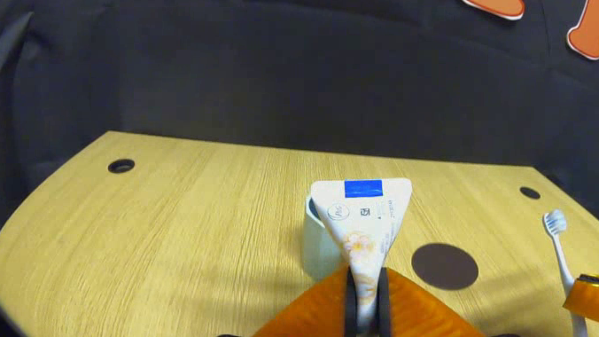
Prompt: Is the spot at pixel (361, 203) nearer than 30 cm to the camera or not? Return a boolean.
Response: true

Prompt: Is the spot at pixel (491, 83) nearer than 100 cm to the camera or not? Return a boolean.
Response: true

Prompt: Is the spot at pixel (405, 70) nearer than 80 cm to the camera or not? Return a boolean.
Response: true

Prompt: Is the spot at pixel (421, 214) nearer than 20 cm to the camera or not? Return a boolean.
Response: false

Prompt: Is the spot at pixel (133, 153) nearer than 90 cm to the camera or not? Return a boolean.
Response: true

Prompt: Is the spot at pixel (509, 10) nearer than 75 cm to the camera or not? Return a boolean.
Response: true

